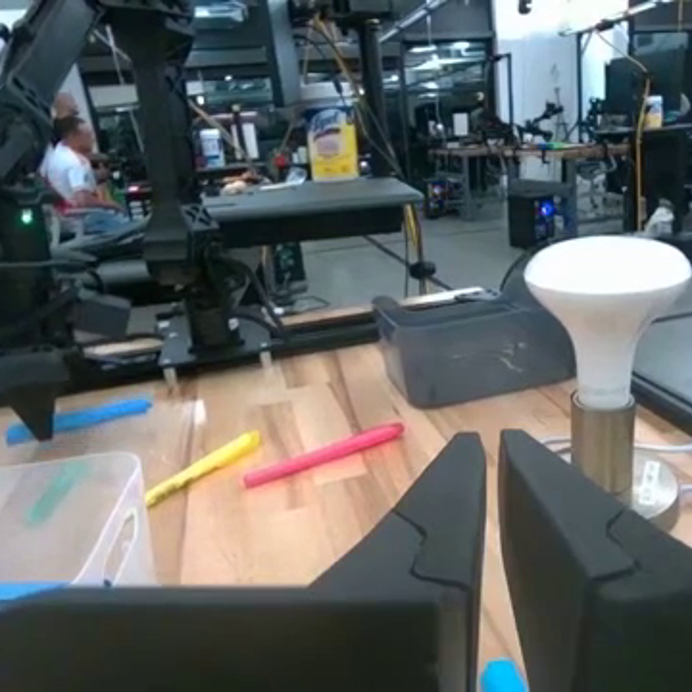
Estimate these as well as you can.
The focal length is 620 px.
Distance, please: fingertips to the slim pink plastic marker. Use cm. 42.3
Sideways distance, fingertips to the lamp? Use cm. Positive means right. +8.3
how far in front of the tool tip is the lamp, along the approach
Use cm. 23.2
